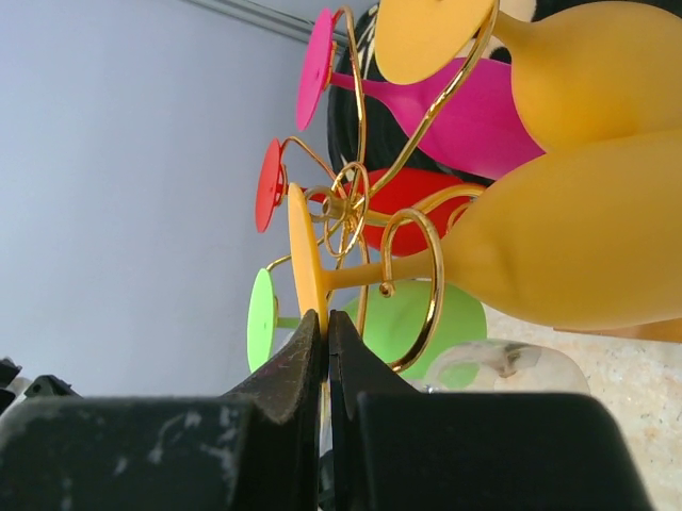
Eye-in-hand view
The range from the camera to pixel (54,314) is 75.9 centimeters.
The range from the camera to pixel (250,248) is 86.6 centimeters.
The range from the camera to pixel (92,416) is 3.3 centimeters.
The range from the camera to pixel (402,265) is 14.6 centimeters.
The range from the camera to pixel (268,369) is 9.0 centimeters.
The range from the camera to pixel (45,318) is 75.5 centimeters.
